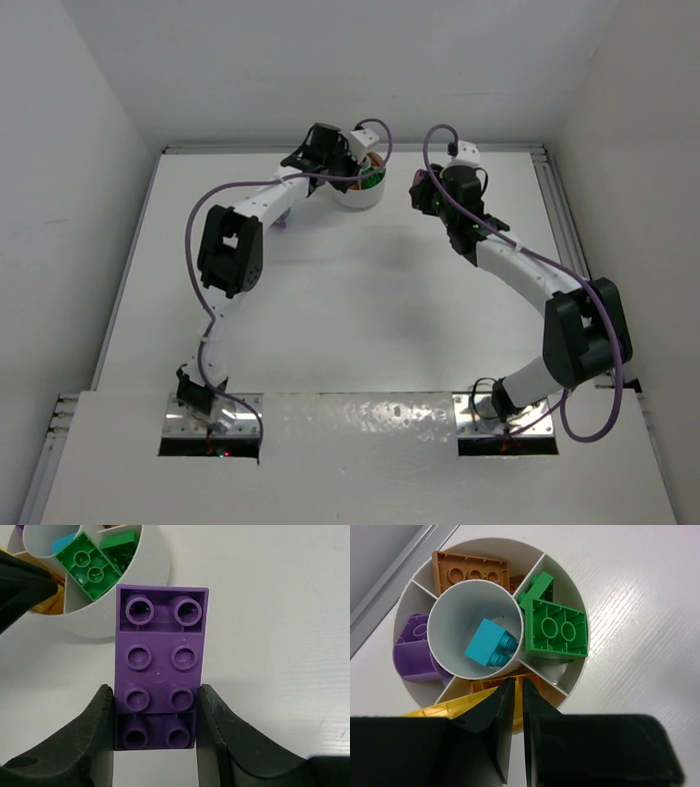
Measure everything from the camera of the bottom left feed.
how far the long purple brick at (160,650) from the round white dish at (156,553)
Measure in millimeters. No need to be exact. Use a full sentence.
As the crow flies, the long purple brick at (160,650) to the round white dish at (156,553) is 213 mm.
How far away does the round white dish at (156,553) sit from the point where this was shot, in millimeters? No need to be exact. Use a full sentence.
The camera is separated from the round white dish at (156,553) by 329 mm.
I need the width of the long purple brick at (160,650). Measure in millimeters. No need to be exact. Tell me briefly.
The long purple brick at (160,650) measures 32 mm across.
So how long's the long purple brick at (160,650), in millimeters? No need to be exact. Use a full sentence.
The physical length of the long purple brick at (160,650) comes to roughly 63 mm.
